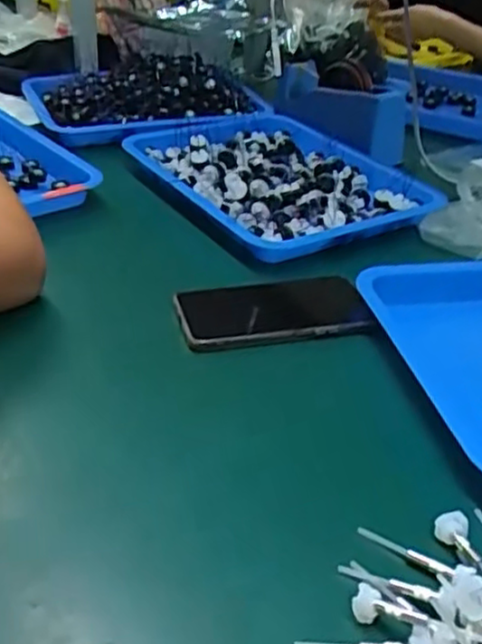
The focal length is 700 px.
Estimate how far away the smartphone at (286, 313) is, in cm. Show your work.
Edges: (179, 323), (364, 303)
Actual size across the line of sight ≈ 16.1 cm
Size in the image = √((364 − 179)² + (323 − 303)²) = 186 px
Depth = focal length × actual size ÷ size in the image = 700 × 16.1 ÷ 186 = 60.6 cm
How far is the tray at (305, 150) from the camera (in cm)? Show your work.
Edges: (123, 141), (444, 201)
Actual size across the line of sight ≈ 38.7 cm
Size in the image = √((444 − 123)² + (201 − 141)²) = 327 px
Depth = focal length × actual size ÷ size in the image = 700 × 38.7 ÷ 327 = 82.8 cm
